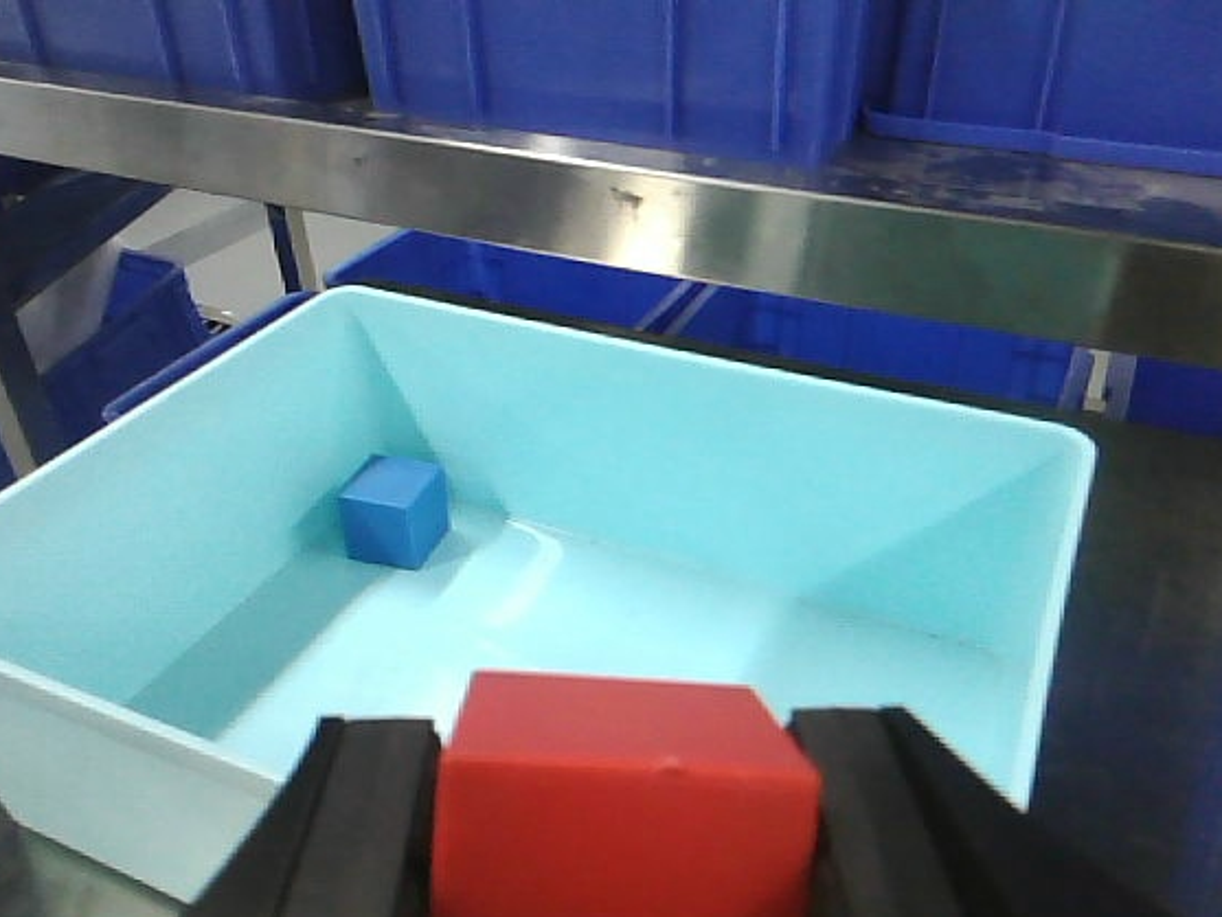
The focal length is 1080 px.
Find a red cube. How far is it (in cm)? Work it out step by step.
Position in the image: (626, 845)
Edges: (433, 859), (808, 881)
Size in the image = sqrt((808 - 433)**2 + (881 - 859)**2) = 376 px
Physical size ~ 3.3 cm
Depth = focal length * physical size / size in the image = 1080 * 3.3 / 376 = 9.5 cm
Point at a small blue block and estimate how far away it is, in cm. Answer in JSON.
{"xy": [391, 507], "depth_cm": 45.4}
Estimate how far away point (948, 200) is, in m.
0.563
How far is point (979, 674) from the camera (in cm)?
42.0
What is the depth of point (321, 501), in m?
0.482
